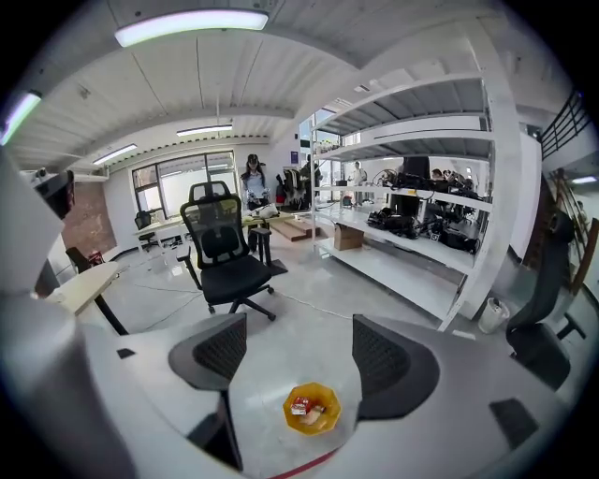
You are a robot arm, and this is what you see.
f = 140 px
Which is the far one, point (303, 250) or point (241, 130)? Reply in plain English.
Point (241, 130) is the more distant one.

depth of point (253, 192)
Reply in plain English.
Somewhere near 2.4 m.

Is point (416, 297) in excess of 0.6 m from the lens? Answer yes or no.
Yes.

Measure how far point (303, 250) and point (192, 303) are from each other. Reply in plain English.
Straight line: 1.9 m.

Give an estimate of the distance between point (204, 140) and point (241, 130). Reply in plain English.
About 1.4 m.

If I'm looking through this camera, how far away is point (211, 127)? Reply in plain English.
Roughly 2.4 m from the viewpoint.

